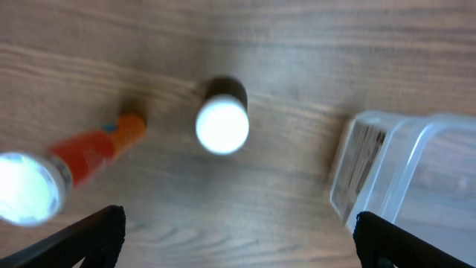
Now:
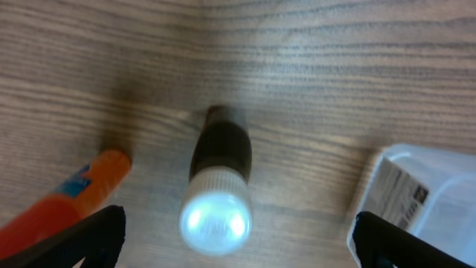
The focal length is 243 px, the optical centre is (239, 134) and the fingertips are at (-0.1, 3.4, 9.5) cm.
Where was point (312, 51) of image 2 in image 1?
[296, 33]
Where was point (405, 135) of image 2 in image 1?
[374, 104]
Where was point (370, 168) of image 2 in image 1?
[347, 132]
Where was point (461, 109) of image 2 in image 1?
[417, 83]
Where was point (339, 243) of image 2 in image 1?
[323, 201]
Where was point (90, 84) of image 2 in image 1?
[115, 58]
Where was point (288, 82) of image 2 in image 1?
[277, 58]
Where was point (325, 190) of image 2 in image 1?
[310, 153]
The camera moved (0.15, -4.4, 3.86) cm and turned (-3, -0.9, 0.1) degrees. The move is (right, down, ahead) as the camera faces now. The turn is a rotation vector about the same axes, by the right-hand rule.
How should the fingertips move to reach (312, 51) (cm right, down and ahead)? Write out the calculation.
Same point in image 1: (296, 33)
Lens distortion: small
Corrected for the turn = (296, 33) rotated by (3, 0.9, -0.1) degrees = (301, 17)
Shift in y = 17 - 51 = -34 px
Pixels from centre = 17 - 134 = -117 px
Depth = (focal length * move down - pixels from centre * move ahead) / shift = (243 * (-4.4) - (-117) * 3.86) / (-34) = (-1069.2 - (-451.62)) / (-34) = -617.58 / (-34) = 18.2 cm
Right of the camera: about 5.6 cm
Down from the camera: about -6.3 cm
Offset = (right, down, depth) - fingertips = (5.6, -6.3, 18.2) - (-0.1, 3.4, 9.5) = (5.7, -9.7, 8.7) cm
Between the fingers? no
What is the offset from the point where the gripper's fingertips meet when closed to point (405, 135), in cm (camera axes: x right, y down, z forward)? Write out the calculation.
Same point in image 1: (374, 104)
Lens distortion: small
Corrected for the turn = (374, 104) rotated by (3, 0.9, -0.1) degrees = (380, 90)
Shift in y = 90 - 135 = -45 px
Pixels from centre = 90 - 134 = -44 px
Depth = (focal length * move down - pixels from centre * move ahead) / shift = (243 * (-4.4) - (-44) * 3.86) / (-45) = (-1069.2 - (-169.84)) / (-45) = -899.36 / (-45) = 20.0 cm
Right of the camera: about 13.9 cm
Down from the camera: about 0.0 cm
Offset = (right, down, depth) - fingertips = (13.9, 0.0, 20.0) - (-0.1, 3.4, 9.5) = (14.0, -3.4, 10.5) cm
Between the fingers? no
